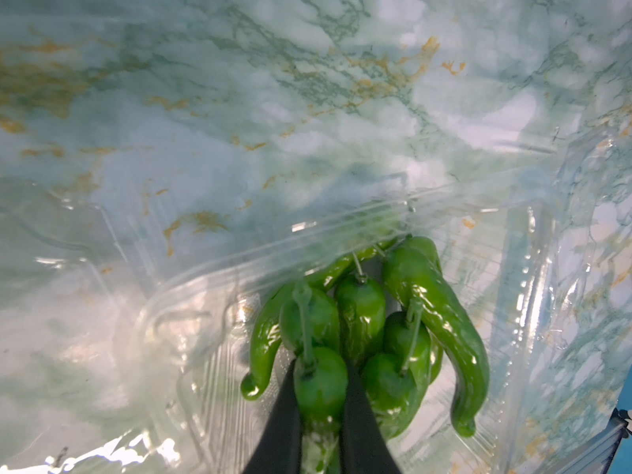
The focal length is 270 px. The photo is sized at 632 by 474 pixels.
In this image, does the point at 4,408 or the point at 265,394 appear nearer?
the point at 4,408

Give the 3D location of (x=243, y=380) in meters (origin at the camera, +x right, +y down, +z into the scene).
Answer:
(-0.034, 0.062, 0.126)

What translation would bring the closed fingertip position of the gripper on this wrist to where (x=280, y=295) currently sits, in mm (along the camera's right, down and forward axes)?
(-14, -23, 14)

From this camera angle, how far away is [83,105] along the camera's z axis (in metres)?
0.08

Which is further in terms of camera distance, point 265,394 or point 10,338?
point 265,394

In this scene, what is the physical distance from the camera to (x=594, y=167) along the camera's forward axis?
0.628 ft

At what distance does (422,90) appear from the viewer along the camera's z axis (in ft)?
0.39

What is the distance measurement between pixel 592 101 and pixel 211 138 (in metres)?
0.23

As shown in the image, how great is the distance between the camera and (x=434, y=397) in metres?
0.20

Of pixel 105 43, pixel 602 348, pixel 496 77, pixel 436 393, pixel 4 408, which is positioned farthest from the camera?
pixel 602 348

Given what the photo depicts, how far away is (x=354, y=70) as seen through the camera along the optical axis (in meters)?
0.11

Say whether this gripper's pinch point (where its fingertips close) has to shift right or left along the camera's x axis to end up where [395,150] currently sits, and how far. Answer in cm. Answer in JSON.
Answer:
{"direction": "right", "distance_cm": 3.8}

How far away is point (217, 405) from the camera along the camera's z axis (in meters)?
0.13

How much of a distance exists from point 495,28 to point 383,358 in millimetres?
152

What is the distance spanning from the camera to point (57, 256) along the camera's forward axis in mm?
89

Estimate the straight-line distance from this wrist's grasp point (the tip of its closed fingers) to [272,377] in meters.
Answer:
0.05

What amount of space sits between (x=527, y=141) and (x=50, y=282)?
9.29 inches

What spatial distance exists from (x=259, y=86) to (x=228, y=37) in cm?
1.7

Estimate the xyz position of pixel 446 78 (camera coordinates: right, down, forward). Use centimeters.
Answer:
(6.2, -7.0, 12.2)

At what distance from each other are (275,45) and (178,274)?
89 millimetres

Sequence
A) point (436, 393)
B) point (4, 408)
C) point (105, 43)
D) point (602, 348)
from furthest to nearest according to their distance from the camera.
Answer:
1. point (602, 348)
2. point (436, 393)
3. point (4, 408)
4. point (105, 43)

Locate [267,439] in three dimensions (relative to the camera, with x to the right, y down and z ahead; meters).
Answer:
(-0.011, 0.044, 0.063)

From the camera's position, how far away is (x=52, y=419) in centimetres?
10.5

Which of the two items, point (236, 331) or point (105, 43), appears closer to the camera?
point (105, 43)

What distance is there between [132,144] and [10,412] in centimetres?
10.2

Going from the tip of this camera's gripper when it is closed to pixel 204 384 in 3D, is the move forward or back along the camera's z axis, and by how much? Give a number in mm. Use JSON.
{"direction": "forward", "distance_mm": 28}

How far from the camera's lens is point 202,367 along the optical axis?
4.82 inches
